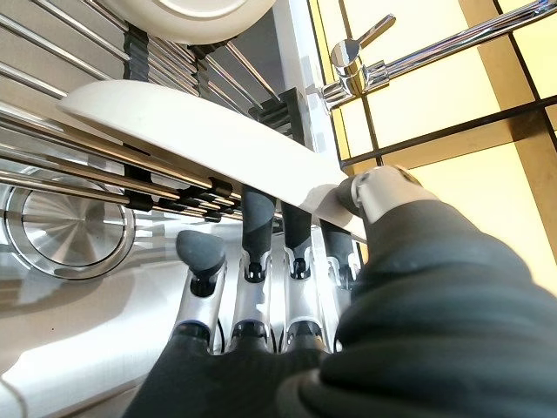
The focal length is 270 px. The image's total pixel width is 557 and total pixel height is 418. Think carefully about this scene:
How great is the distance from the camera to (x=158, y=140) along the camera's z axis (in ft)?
0.264

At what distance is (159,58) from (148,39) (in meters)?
0.018

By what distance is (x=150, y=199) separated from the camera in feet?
0.643

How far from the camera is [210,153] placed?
8.3 centimetres

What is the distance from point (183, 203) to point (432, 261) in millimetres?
182

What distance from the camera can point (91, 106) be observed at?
0.088 metres

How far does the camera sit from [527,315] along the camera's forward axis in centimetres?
3.9

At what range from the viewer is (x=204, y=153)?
0.083 meters

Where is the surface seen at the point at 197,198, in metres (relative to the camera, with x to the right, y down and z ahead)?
(-0.056, -0.010, 0.197)

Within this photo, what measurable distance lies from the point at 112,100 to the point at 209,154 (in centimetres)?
3.7

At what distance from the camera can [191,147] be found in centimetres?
8.2

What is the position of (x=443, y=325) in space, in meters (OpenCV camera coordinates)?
(0.027, 0.018, 0.042)

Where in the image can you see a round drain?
[65, 222]

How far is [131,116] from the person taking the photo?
83 mm
